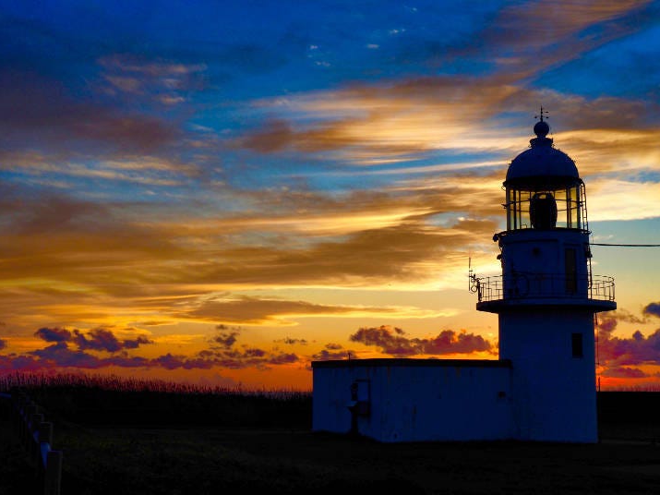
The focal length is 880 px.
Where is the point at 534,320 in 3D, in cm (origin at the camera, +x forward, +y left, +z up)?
(3168, -735, -264)

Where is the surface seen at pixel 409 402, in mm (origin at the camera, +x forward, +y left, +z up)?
(29570, -2670, -5199)

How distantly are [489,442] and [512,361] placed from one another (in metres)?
3.24

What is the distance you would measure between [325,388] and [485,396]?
617cm

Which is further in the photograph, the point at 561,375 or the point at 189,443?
the point at 561,375

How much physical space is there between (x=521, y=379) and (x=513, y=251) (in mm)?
4630

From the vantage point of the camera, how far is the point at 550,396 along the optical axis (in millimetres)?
31427

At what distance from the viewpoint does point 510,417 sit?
1243 inches

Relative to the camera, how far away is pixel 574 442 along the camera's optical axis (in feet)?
102

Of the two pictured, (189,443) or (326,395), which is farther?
(326,395)

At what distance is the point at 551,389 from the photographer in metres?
31.5

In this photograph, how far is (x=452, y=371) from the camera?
3048 cm

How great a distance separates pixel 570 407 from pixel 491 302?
4.66 metres

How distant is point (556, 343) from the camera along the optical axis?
31.4m

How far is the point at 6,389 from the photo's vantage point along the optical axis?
37.3 m

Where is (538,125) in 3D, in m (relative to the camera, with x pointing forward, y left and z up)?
(33.46, -7.93, 4.65)

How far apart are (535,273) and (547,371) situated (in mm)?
3521

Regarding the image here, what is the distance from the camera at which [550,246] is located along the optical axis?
31.7 m

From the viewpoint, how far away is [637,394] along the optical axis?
60.4 meters

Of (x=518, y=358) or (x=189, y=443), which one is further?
(x=518, y=358)

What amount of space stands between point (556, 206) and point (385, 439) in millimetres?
10656
